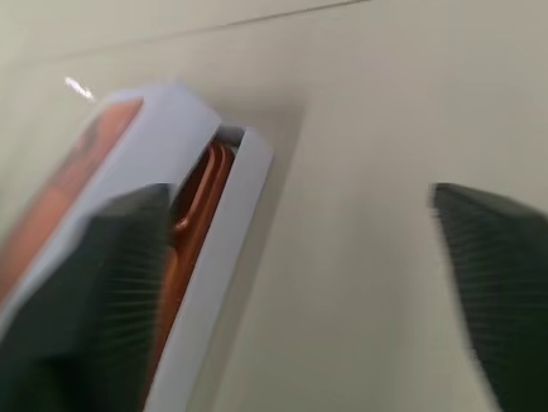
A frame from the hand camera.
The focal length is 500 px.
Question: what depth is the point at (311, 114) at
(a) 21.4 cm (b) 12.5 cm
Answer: a

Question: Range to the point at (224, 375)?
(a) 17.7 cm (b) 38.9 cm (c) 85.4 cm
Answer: a

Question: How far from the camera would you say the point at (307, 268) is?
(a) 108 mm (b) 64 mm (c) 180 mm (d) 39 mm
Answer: c

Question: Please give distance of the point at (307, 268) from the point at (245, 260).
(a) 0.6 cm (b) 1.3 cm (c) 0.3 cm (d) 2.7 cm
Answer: d

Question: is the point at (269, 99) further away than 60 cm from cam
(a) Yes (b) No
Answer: b

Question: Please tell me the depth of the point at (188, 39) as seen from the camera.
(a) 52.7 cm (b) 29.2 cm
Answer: b

